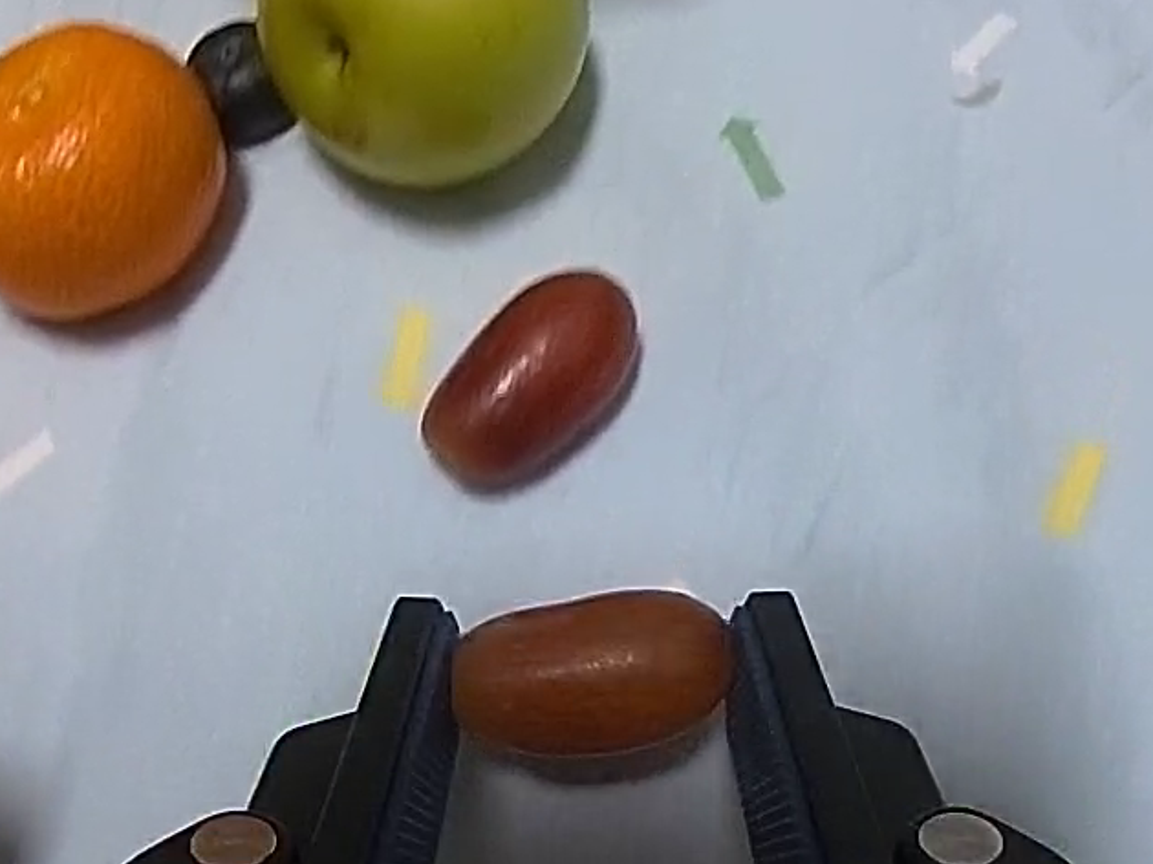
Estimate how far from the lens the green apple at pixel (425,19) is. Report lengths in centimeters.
~14.3 cm
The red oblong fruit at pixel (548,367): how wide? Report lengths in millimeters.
~19 mm
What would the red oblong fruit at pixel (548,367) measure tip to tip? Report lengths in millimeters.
~32 mm
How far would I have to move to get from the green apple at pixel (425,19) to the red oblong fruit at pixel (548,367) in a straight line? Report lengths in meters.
~0.048 m
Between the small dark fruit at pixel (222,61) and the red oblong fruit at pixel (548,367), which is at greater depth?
the small dark fruit
